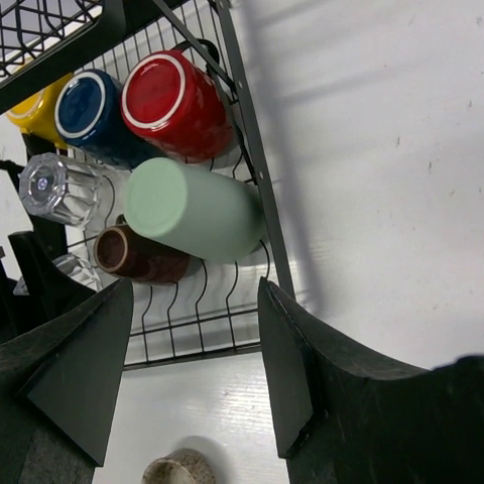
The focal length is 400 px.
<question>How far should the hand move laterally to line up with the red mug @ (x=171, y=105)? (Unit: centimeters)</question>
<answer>2.8 cm to the left</answer>
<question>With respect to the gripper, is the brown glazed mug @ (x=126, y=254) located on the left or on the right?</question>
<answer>Left</answer>
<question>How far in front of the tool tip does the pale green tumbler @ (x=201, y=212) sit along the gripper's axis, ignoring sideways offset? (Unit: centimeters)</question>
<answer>12.3 cm</answer>
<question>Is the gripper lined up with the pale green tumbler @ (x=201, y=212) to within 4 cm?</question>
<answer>No</answer>
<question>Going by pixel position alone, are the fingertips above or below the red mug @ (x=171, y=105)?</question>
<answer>Below</answer>
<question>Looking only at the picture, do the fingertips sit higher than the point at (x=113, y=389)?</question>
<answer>Yes</answer>
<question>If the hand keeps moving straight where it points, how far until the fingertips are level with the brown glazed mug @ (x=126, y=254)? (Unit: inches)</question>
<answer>5.3 in</answer>
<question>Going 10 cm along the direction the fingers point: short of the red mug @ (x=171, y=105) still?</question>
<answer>Yes</answer>
